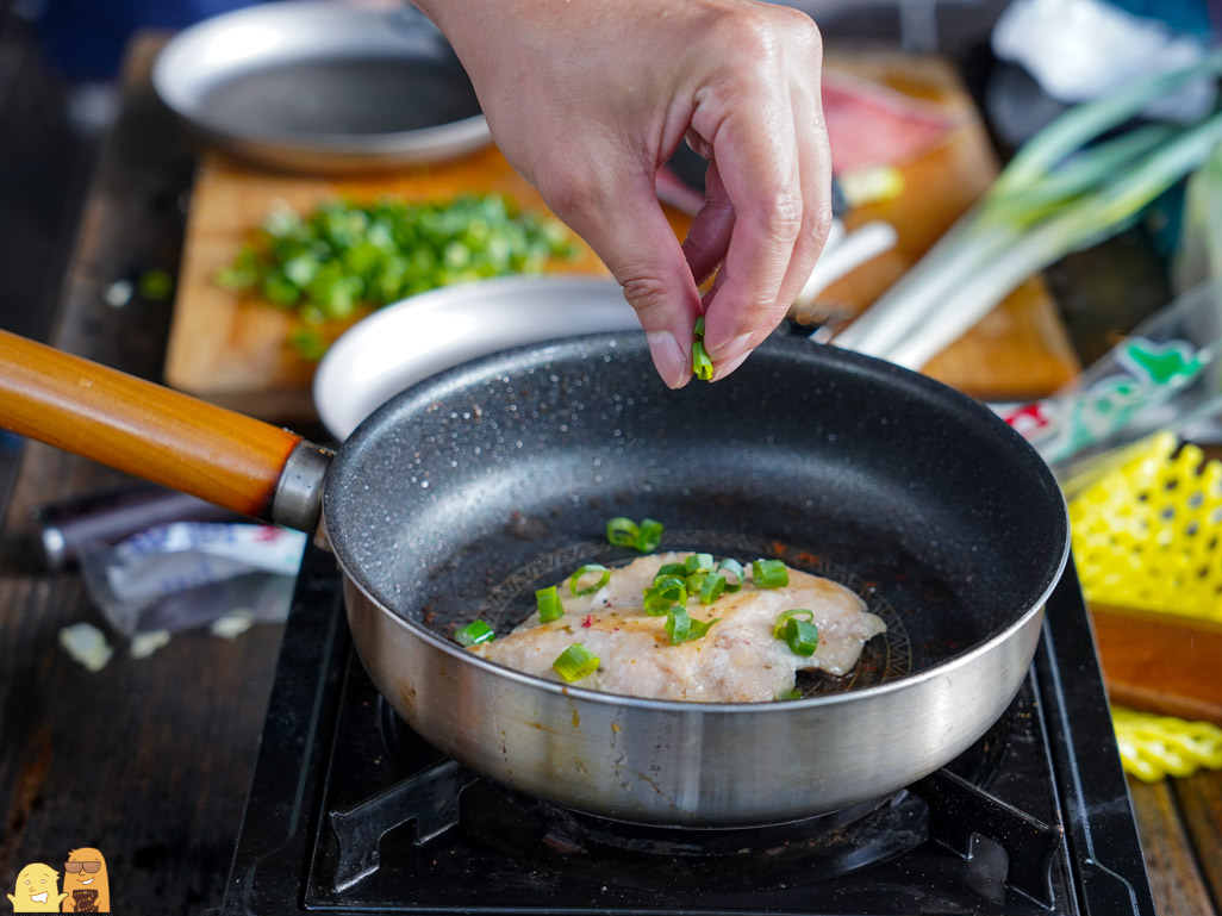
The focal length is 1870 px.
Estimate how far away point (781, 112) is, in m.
0.480
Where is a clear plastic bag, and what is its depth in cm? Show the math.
Location: (194, 578)
Endpoints: (88, 586), (298, 566)
Span in pixels = √((298 − 88)² + (586 − 566)²) = 211 px
Actual span ≈ 6.9 cm
Distance from the camera = focal length × actual span ÷ span in pixels = 1870 × 6.9 ÷ 211 = 61.2 cm
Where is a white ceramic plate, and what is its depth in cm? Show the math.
Location: (456, 337)
Endpoints: (313, 384), (619, 286)
Span in pixels = √((619 − 313)² + (384 − 286)²) = 321 px
Actual span ≈ 12.2 cm
Distance from the camera = focal length × actual span ÷ span in pixels = 1870 × 12.2 ÷ 321 = 71.1 cm
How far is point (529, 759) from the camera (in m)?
0.466
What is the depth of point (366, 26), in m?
0.911
